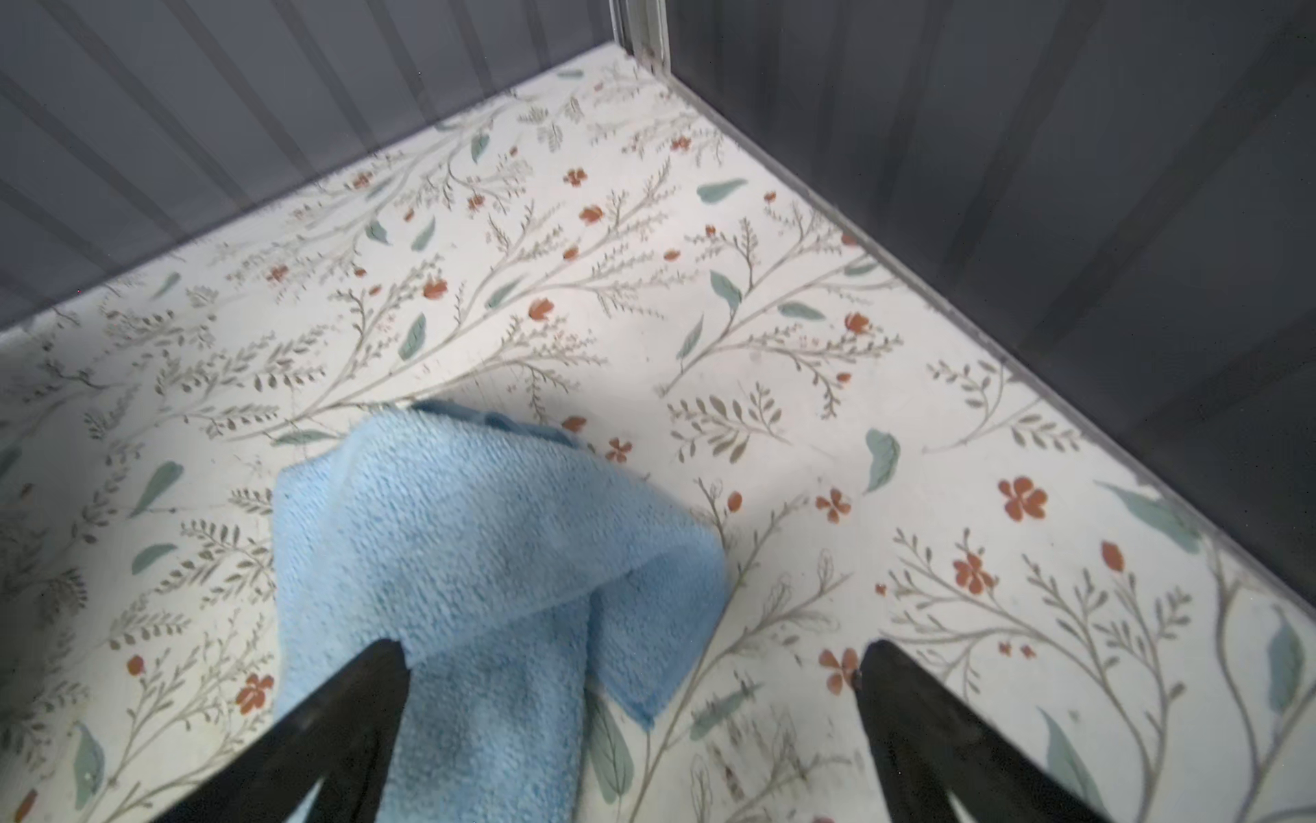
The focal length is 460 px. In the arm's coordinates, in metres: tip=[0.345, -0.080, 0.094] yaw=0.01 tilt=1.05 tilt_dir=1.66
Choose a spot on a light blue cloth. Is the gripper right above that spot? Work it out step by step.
Light blue cloth: pixel (463, 538)
Going straight down, the gripper lands at: (674, 693)
Gap right in the picture ≈ -0.064 m
Gap up in the picture ≈ 0.039 m
Picture right, in the arm's axes = (cos(yaw), sin(yaw)) = (cos(0.01), sin(0.01)) = (1.000, 0.010)
Picture up, in the arm's axes = (-sin(yaw), cos(yaw)) = (-0.010, 1.000)
Move = gap right × picture right + gap up × picture up = -0.064 × (1.000, 0.010) + 0.039 × (-0.010, 1.000) = (-0.064, 0.038) m
Target = tip + move = (0.345, -0.080) + (-0.064, 0.038) = (0.281, -0.042) m
Distance to move = √((-0.064)² + 0.038²) = 0.074 m
Lined up (within 0.02 m)? 0.074 ≥ 0.02, so no
